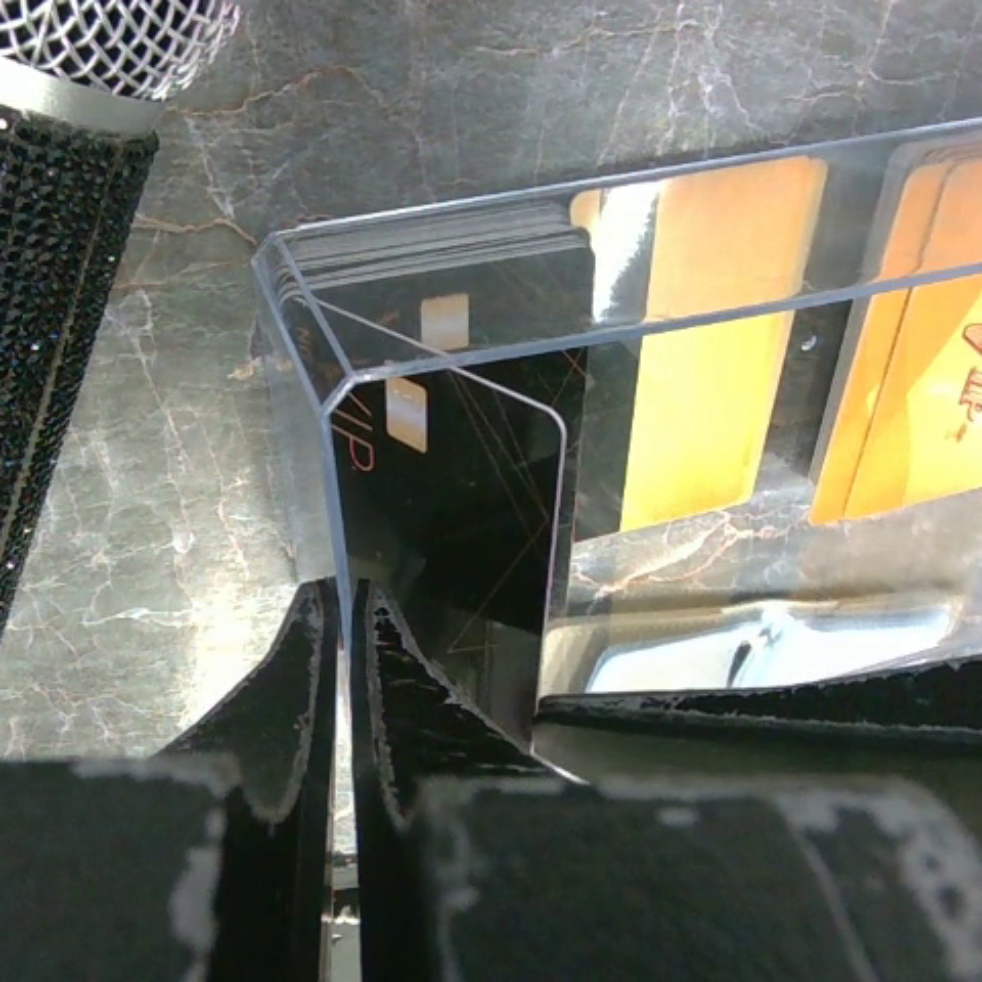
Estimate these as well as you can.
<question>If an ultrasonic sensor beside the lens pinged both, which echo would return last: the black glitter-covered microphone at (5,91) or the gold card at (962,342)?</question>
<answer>The gold card</answer>
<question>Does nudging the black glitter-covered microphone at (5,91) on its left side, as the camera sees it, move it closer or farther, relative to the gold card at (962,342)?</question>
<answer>Closer</answer>
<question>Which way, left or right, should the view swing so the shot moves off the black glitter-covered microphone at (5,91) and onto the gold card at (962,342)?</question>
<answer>Right</answer>
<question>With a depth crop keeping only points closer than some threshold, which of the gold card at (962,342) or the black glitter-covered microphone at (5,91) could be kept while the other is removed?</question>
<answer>The black glitter-covered microphone</answer>
